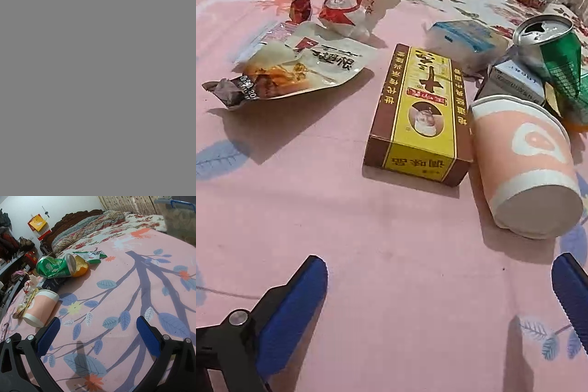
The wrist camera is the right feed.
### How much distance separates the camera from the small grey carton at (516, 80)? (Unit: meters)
Depth: 0.18 meters.

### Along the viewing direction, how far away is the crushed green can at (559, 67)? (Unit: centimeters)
That's 17 centimeters.

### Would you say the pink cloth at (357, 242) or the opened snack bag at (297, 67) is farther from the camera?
The opened snack bag is more distant.

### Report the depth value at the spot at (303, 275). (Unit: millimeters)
About 101 millimeters.

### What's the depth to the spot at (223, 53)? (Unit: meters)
I'd estimate 0.20 meters.

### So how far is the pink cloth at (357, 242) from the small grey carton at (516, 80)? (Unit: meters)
I'd say 0.16 meters.

